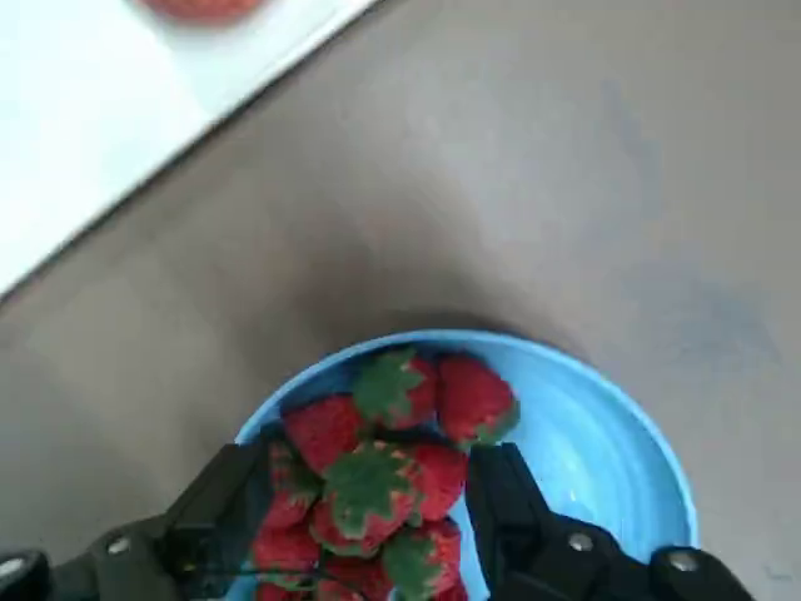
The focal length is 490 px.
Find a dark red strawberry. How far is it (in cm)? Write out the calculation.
Location: (323, 428)
Edge pixels: (296, 448), (358, 414)
Size in the image = √((358 − 296)² + (448 − 414)²) = 71 px
Real size ≈ 2.7 cm
Distance from the camera = focal length × real size ÷ size in the image = 490 × 2.7 ÷ 71 = 18.6 cm
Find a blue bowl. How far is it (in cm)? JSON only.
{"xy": [602, 462], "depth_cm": 20.6}
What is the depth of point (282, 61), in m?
0.18
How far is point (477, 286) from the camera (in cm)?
19.8
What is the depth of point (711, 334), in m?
0.20
